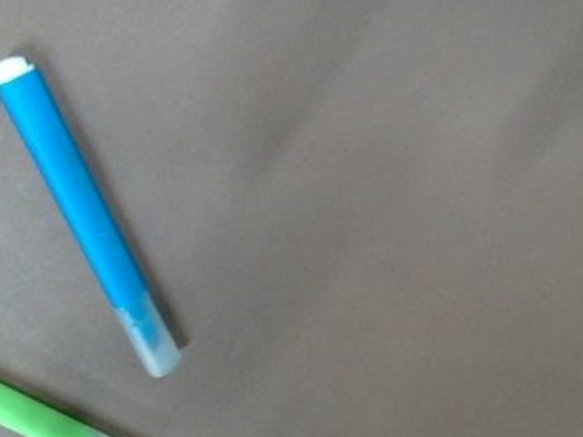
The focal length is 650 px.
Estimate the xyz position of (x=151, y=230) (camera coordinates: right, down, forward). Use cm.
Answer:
(-5.4, 0.5, 24.8)

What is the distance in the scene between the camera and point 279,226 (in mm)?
250

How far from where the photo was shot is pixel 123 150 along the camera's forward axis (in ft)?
0.772

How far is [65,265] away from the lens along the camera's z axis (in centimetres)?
25.0

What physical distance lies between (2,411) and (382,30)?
212mm

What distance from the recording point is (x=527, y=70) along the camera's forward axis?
23.4cm

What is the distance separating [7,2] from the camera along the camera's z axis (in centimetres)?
21.3

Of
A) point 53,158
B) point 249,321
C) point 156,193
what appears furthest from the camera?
point 249,321

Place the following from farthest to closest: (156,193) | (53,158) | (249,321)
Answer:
(249,321) → (156,193) → (53,158)

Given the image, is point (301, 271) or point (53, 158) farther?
point (301, 271)

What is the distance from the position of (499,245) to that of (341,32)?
0.105 meters

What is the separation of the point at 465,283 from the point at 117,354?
148 mm

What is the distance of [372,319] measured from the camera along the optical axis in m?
0.269

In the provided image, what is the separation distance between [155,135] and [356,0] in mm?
85

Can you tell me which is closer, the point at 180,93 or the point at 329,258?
the point at 180,93

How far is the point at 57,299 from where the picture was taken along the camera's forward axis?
0.839 feet

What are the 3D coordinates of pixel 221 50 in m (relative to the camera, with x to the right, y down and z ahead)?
(-0.024, -0.058, 0.224)

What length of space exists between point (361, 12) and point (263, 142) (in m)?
0.056

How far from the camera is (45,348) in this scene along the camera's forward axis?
0.263 m

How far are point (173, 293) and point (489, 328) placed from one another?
133 mm

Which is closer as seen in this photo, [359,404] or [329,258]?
[329,258]

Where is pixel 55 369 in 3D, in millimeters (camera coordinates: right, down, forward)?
(-101, 65, 268)

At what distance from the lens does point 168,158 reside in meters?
0.238
